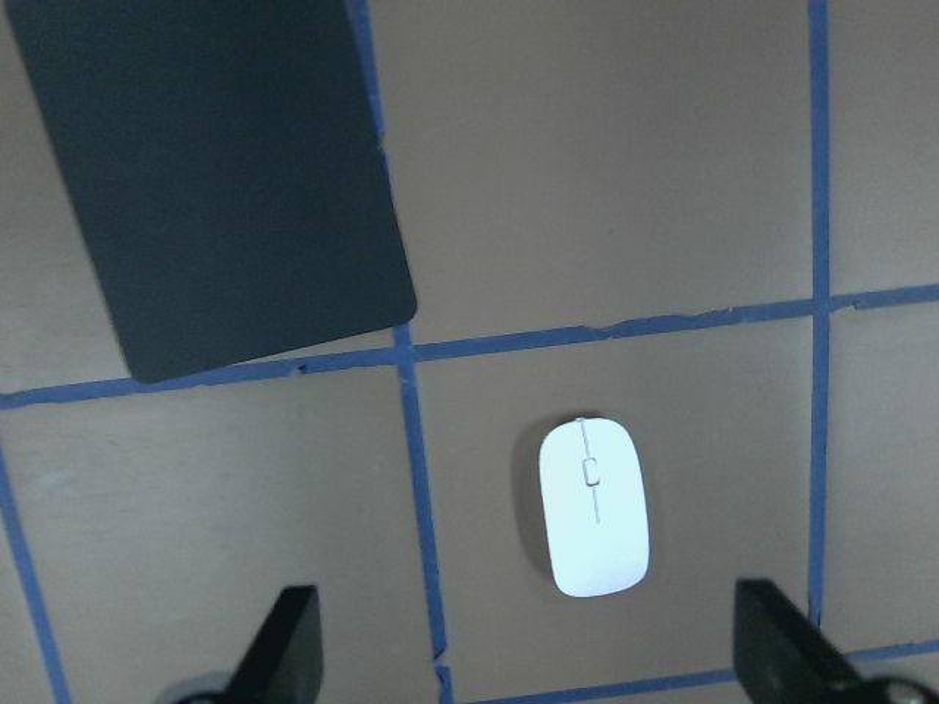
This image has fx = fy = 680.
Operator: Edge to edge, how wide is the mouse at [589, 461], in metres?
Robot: Something like 0.057 m.
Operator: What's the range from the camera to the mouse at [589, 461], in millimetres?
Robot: Depth: 381 mm.
